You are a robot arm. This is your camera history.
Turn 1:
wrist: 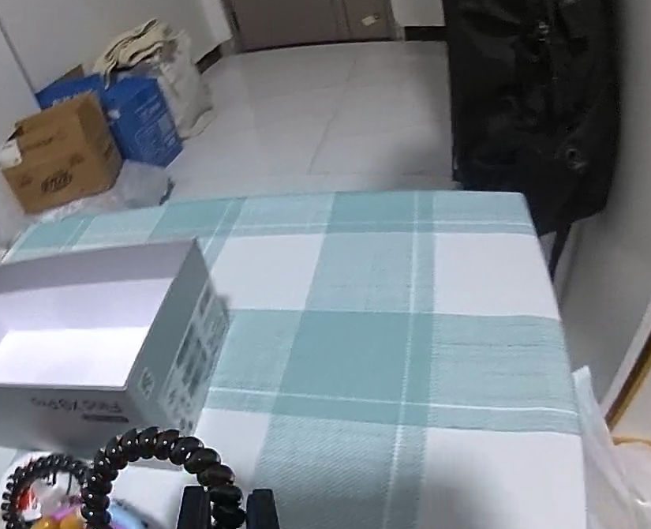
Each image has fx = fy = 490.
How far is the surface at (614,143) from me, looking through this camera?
That's 16.4 in.
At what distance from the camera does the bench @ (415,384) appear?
The camera is 8.8 in from the bench @ (415,384).
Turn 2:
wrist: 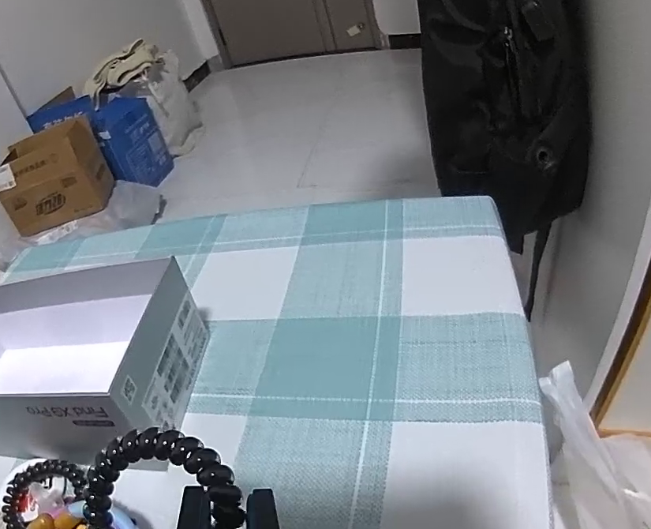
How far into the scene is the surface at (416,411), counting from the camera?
The depth is 8.7 in.
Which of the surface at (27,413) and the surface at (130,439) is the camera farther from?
I'd go with the surface at (27,413).
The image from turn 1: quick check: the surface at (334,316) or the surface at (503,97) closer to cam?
The surface at (334,316), by the look of it.
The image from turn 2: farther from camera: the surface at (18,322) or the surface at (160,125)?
The surface at (160,125) is further away.
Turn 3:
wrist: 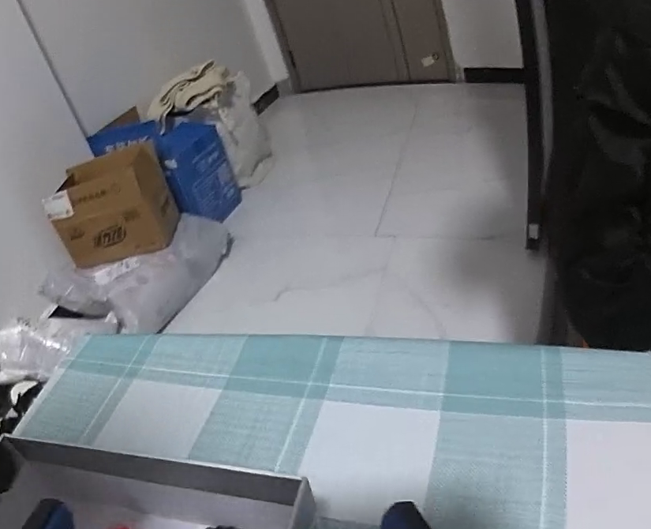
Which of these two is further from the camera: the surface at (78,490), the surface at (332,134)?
The surface at (332,134), I'd say.
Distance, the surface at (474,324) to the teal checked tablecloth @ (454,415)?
Around 27.1 in.
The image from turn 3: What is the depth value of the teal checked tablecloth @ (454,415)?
10.1 in from the camera.
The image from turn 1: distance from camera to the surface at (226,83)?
Around 81.1 in.
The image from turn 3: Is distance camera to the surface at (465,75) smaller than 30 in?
No.
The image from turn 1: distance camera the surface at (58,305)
I'd estimate 10.8 in.
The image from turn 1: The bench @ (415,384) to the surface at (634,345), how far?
11.7 in or so.
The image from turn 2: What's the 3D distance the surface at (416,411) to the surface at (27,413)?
About 7.4 in, straight-line.
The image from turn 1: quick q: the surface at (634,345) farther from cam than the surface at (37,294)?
Yes.
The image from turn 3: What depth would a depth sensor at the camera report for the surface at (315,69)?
Somewhere near 95.6 in.
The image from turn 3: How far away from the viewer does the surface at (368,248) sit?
Estimated at 46.2 in.
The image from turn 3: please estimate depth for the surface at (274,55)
Its depth is about 94.0 in.
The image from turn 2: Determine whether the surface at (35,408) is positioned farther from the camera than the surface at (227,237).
No.
